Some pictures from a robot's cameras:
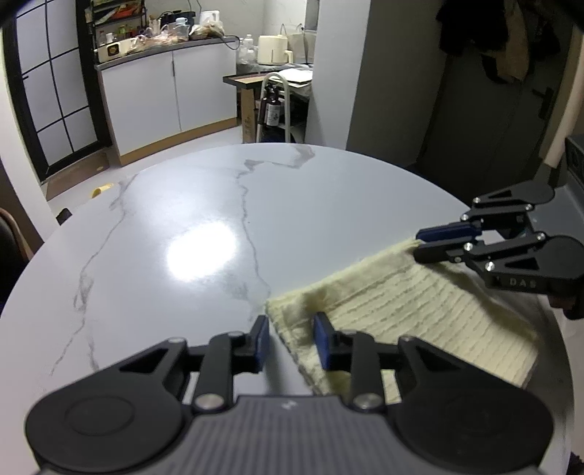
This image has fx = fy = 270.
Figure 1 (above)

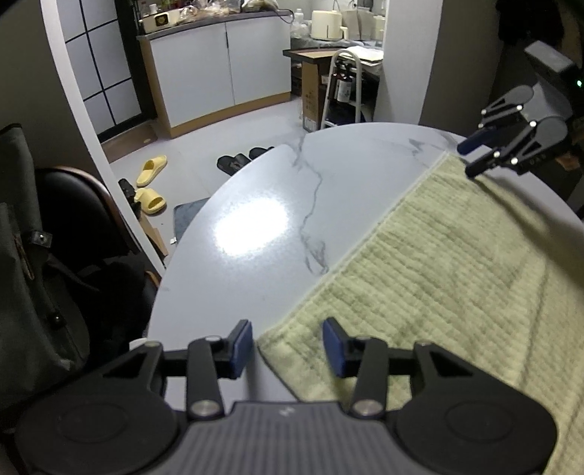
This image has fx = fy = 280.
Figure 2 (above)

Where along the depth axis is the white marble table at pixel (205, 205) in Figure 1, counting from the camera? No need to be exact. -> About 277 millimeters
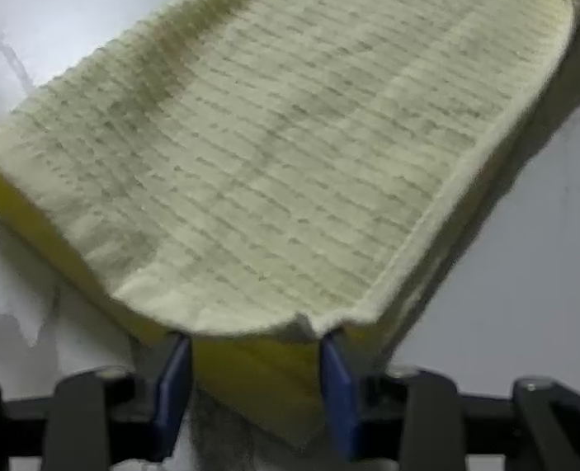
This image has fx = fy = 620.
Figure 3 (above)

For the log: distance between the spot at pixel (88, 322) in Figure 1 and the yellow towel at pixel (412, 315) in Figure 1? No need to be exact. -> About 236 millimeters
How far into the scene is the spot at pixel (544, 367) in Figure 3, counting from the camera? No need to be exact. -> About 170 millimeters
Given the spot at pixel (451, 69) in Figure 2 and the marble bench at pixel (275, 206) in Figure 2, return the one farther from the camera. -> The spot at pixel (451, 69) in Figure 2
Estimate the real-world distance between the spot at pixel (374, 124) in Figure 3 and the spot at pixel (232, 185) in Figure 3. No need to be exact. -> About 56 millimeters
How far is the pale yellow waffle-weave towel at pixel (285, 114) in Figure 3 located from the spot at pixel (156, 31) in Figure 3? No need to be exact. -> About 63 millimeters
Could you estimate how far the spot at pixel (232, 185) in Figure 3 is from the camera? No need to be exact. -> About 207 millimeters
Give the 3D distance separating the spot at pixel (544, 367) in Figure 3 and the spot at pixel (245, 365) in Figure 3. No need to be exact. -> About 85 millimeters
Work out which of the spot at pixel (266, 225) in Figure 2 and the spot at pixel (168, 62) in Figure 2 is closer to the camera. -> The spot at pixel (266, 225) in Figure 2
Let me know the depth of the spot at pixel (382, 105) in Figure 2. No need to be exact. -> About 1056 millimeters
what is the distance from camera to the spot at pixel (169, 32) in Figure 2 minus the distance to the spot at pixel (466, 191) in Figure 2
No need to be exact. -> About 905 millimeters
